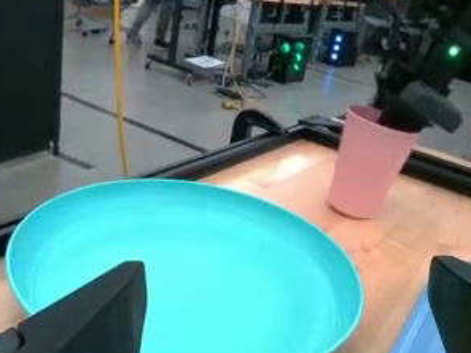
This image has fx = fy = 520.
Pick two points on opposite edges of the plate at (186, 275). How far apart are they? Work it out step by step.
True size ≈ 23.5 cm
Edges: (5, 254), (358, 320)
Size in the image = √((358 − 5)² + (320 − 254)²) = 359 px
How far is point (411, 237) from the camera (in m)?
0.548
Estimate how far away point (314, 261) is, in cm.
42.2
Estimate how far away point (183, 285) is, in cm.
39.5
